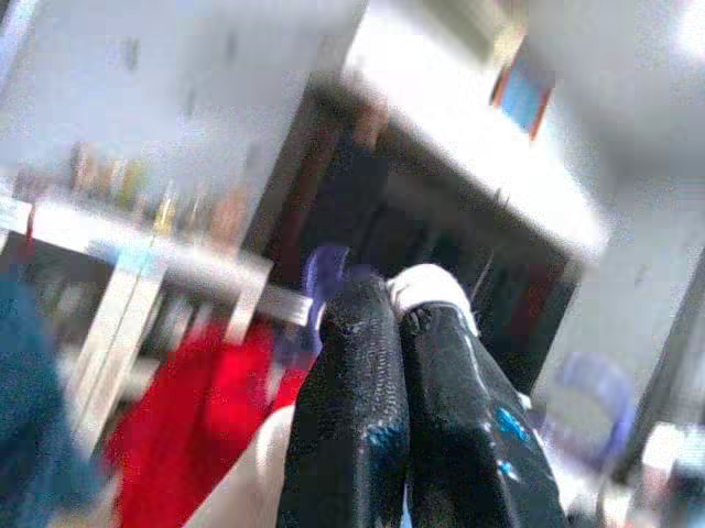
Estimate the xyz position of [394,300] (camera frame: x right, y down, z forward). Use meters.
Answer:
(0.007, 0.008, 0.086)

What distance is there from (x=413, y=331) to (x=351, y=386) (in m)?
0.018

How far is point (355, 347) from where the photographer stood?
66mm

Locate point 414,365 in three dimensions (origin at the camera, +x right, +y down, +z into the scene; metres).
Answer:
(0.009, 0.016, 0.069)

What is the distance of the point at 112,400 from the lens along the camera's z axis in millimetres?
1160

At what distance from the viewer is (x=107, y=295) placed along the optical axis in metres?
1.121

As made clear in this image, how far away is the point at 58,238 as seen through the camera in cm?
103.5

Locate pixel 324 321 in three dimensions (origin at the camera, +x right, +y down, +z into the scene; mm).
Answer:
(-6, 10, 72)

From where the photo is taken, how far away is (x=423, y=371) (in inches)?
2.66

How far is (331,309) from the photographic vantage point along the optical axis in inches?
3.02

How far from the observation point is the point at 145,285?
3.832 feet

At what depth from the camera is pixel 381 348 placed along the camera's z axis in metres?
0.066

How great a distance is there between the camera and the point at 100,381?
1162mm
